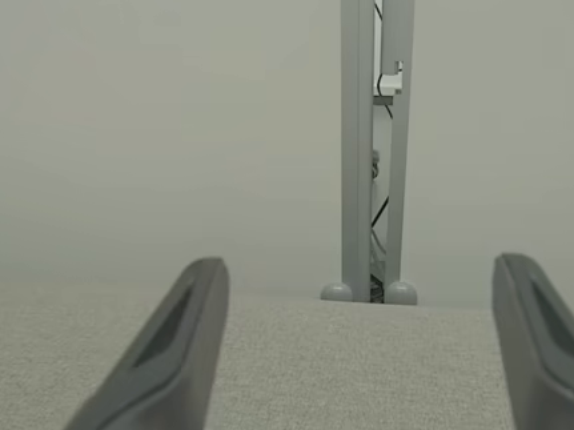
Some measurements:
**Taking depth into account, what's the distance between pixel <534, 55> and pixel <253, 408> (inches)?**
19 inches

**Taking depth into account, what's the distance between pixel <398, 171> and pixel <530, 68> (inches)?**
7 inches

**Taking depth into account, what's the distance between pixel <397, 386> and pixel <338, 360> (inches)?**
2 inches

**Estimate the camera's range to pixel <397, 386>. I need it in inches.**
14 inches

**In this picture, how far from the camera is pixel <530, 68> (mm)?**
661 millimeters

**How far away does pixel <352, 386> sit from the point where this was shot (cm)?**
37 centimeters

